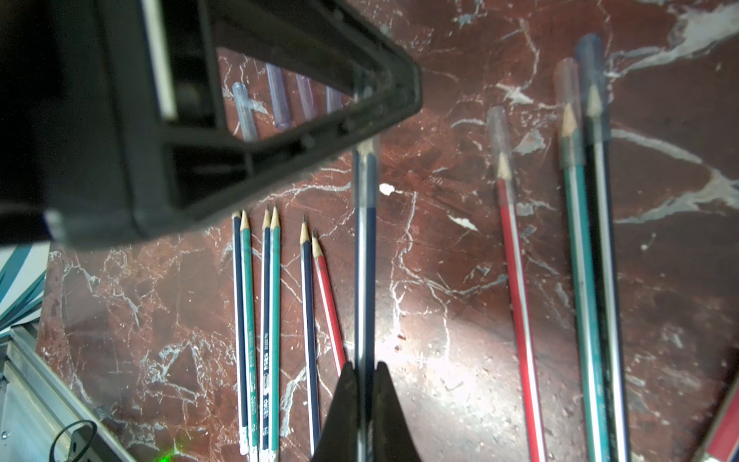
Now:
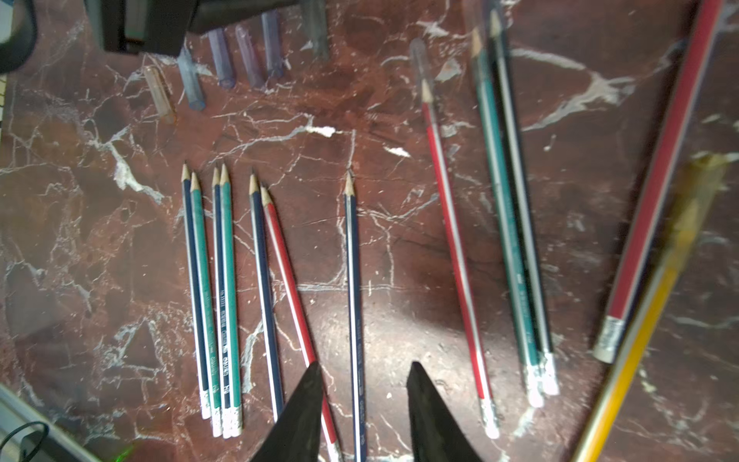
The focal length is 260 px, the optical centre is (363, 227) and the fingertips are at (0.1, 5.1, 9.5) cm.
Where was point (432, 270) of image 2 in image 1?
[492, 355]
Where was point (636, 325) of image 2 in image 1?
out of view
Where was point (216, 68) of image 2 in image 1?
[273, 108]
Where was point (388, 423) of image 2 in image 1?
out of view
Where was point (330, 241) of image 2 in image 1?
[381, 303]
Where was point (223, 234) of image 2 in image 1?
[271, 277]
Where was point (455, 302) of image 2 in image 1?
[517, 394]
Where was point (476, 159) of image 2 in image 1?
[554, 245]
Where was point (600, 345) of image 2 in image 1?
out of view
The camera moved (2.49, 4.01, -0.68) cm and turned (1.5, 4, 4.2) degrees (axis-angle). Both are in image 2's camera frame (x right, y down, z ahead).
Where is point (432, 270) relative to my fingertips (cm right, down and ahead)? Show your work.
In image 1: (492, 355)
Lens distortion: small
Corrected for the turn = (492, 355) rotated by (-1.5, -4, -4.2) degrees = (481, 350)
Shift in y = 350 − 270 = 80 px
Pixels from centre = 350 − 227 = 123 px
Depth = (focal length × move down − pixels from centre × move ahead) ÷ shift = (260 × 4.01 − 123 × (-0.68)) ÷ 80 = (1042.6 − (-83.64)) ÷ 80 = 1126.24 ÷ 80 = 14.1 cm
Right of the camera ≈ 3.7 cm
Down from the camera ≈ 2.1 cm
Offset = (right, down, depth) − fingertips = (3.7, 2.1, 14.1) − (0.1, 5.1, 9.5) = (3.6, -3.0, 4.6) cm
Would closing now pinch that exact spot? no
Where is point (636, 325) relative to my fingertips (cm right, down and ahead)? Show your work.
In image 1: out of view, so can't triangulate
Estimated depth ≈ 11.5 cm
Right of the camera ≈ 12.2 cm
Down from the camera ≈ 4.1 cm
Offset = (right, down, depth) − fingertips = (12.2, 4.1, 11.5) − (0.1, 5.1, 9.5) = (12.1, -1.0, 2.0) cm
Would closing now pinch that exact spot? no
